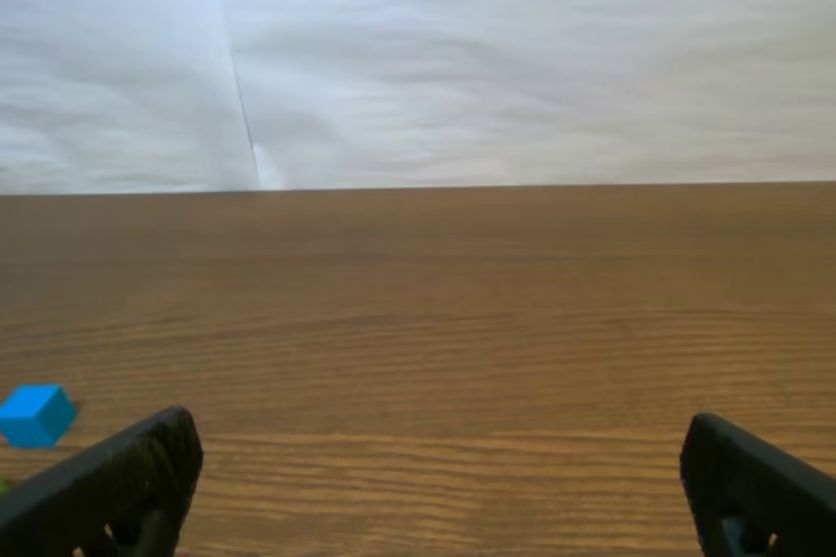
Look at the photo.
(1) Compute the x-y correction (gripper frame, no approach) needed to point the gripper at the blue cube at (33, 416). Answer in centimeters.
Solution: left 24.4, down 13.8
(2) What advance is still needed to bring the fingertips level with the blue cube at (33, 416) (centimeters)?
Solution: 14.8
